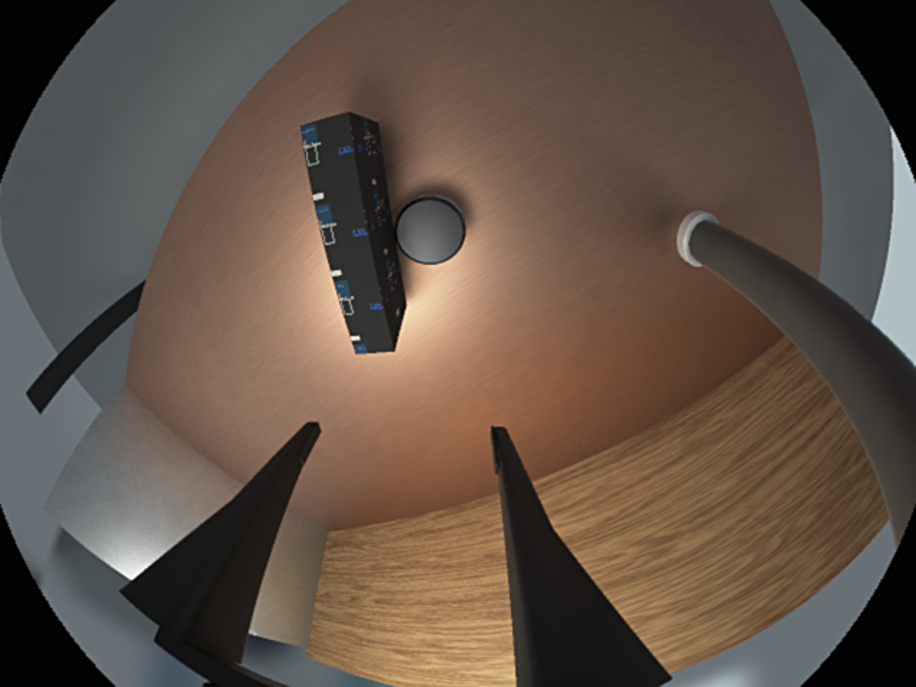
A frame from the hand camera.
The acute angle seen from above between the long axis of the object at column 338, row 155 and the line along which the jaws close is 86 deg.
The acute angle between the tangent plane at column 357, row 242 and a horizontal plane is 0 deg.
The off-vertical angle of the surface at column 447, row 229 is 90 deg.
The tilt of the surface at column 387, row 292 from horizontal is 89 deg.
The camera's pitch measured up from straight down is 35 deg.
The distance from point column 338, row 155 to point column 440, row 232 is 5.9 inches.
